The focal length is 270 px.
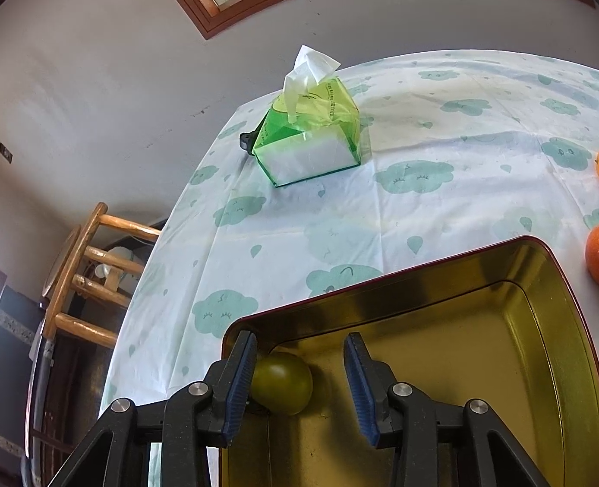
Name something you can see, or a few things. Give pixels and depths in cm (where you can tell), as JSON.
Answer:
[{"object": "gold tin", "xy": [556, 344]}, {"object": "wooden stool", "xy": [86, 330], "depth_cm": 42.5}, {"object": "green tissue pack", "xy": [310, 143], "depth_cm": 23.4}, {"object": "green tomato", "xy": [282, 383], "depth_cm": 12.3}]

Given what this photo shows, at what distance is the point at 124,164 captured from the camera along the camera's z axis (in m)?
1.155

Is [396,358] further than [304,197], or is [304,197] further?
[304,197]

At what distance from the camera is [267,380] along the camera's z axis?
0.402 feet

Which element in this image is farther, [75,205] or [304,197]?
[75,205]

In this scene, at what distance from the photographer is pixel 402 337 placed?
13.9 cm

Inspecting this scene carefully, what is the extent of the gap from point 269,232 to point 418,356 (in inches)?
6.49

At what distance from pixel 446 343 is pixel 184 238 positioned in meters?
0.292

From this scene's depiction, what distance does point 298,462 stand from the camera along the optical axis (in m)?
0.115

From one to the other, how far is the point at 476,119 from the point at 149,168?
53.88 inches

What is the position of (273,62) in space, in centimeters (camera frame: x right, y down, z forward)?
(-8.6, -61.4, 74.3)

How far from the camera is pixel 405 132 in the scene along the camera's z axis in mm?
251

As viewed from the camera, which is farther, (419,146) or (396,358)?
(419,146)

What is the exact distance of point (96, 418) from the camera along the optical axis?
982 millimetres

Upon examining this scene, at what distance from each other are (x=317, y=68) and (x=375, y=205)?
0.514ft

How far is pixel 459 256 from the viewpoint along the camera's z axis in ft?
0.339

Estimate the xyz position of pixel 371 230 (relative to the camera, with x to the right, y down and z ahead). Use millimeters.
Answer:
(54, -10, 195)

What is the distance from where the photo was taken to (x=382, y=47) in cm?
64.3
